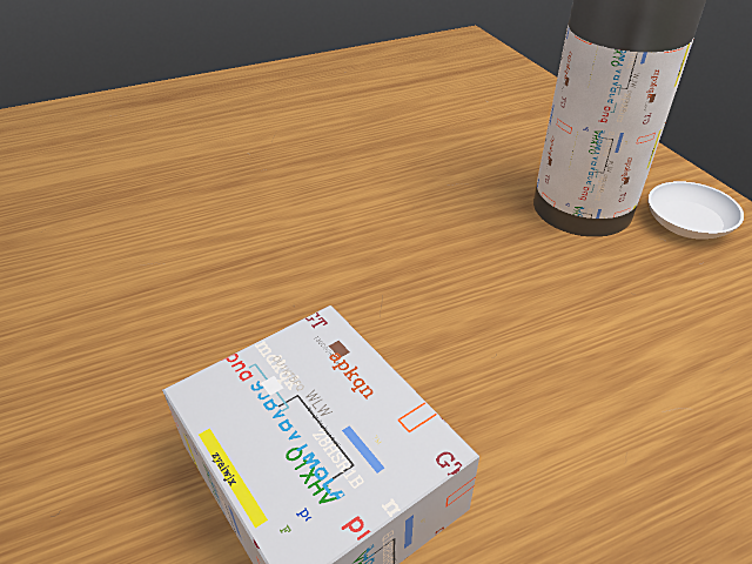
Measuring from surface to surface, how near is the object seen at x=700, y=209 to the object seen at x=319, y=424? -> 230 millimetres
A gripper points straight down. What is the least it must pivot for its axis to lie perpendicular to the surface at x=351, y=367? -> 0°
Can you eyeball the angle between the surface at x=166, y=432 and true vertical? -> 90°
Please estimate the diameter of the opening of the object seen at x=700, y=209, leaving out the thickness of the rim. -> 55 millimetres
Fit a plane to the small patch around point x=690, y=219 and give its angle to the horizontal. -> 0°
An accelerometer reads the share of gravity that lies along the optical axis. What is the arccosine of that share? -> 48°
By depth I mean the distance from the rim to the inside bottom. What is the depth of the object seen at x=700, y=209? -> 10 millimetres
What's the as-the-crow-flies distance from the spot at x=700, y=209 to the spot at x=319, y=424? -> 319 millimetres
